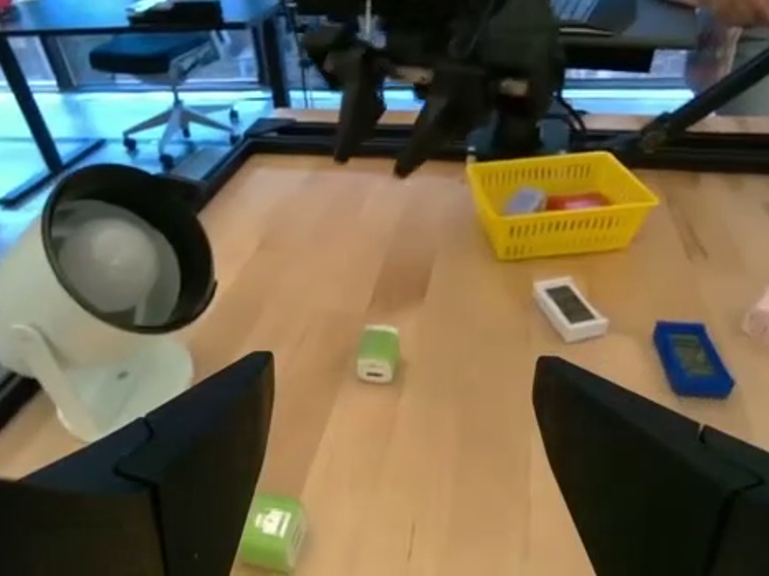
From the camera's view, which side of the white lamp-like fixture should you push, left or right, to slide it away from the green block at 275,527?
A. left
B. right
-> B
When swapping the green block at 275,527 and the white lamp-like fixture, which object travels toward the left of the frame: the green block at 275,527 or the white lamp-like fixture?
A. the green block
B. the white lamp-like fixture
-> A
